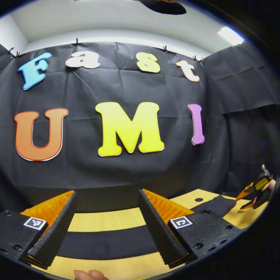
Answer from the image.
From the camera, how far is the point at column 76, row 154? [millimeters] It's about 501 mm away.
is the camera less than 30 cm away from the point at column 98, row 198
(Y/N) N.
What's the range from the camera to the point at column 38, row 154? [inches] 16.8 in or so.
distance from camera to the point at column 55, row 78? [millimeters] 550 mm or so.
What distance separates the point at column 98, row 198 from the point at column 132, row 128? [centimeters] Just about 43.0 cm.
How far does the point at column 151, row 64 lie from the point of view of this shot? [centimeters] Around 84.6 cm.
